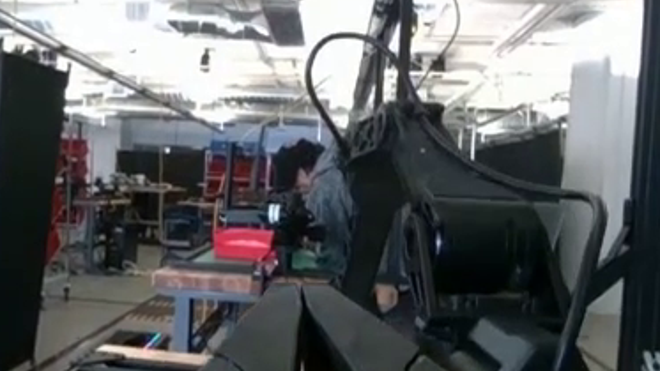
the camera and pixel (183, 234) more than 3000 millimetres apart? Yes.
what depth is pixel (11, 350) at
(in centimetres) About 292 centimetres.
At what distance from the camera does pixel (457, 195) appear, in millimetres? About 354 millimetres.
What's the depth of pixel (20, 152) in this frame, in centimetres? About 289 centimetres.
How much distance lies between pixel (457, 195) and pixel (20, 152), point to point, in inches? About 121 inches.
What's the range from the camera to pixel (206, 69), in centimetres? About 532 centimetres.
